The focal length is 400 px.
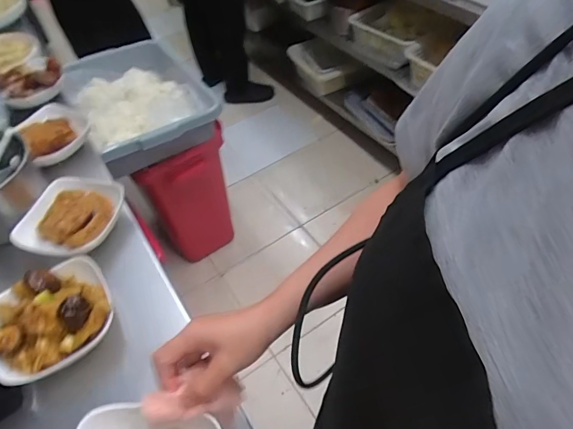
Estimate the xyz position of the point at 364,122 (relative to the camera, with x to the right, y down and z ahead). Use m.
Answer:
(0.356, -0.427, 1.830)

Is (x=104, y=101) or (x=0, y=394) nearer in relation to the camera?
(x=0, y=394)

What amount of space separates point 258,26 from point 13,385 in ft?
8.31

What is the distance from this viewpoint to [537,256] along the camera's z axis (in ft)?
0.55

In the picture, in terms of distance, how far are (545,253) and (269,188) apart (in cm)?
167.6

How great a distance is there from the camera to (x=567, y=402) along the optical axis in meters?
0.14

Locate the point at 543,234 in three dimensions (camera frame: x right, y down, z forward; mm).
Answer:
(108, 8, 168)

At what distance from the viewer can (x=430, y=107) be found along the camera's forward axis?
1.046 feet

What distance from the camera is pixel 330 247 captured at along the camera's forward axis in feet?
1.37

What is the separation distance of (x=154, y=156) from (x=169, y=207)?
0.810ft

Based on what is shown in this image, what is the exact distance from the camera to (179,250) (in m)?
1.43

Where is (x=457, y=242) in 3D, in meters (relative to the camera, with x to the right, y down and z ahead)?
(0.083, 0.013, 0.194)

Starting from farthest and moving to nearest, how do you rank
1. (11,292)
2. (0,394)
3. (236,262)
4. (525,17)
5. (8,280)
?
(236,262), (8,280), (11,292), (0,394), (525,17)

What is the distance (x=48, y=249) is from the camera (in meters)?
0.60

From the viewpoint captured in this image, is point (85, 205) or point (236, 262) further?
point (236, 262)

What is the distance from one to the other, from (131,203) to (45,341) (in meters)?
0.73

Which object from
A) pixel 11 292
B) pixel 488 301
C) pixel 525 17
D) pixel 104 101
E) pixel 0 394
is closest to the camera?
pixel 488 301

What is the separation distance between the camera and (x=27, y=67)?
92.0 cm

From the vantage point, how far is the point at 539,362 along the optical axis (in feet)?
0.50

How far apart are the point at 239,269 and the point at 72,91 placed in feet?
2.76

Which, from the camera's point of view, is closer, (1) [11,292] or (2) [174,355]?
(2) [174,355]

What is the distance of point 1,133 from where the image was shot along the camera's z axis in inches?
26.91

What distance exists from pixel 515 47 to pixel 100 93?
4.418 feet
